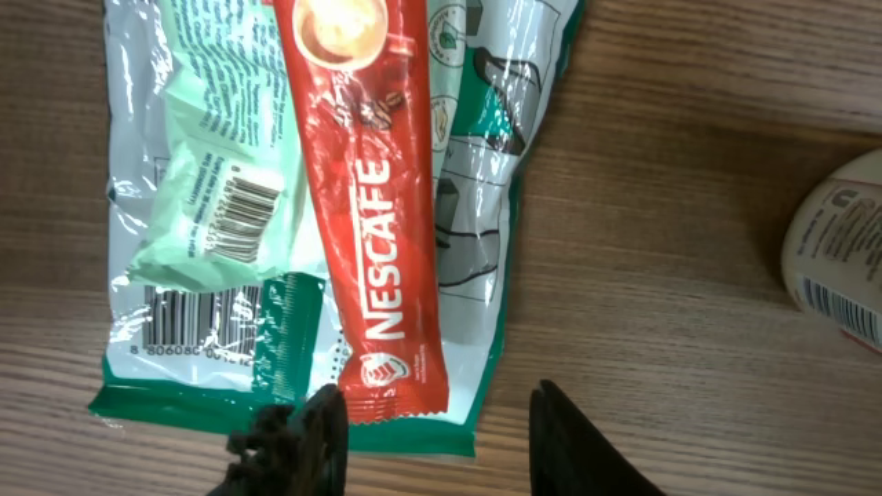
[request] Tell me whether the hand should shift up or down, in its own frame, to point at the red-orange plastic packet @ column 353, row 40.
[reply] up
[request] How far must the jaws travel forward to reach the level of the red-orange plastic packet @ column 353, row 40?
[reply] 3.0 centimeters
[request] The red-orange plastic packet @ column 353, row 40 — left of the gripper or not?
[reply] yes
